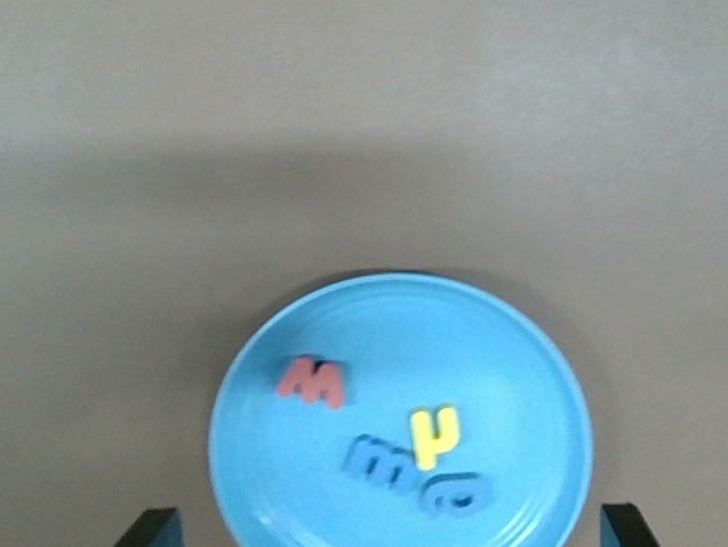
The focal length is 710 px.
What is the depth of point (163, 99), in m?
0.361
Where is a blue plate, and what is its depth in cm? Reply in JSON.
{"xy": [401, 447], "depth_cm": 38.8}
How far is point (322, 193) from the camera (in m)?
0.369
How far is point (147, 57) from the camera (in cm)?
35.8
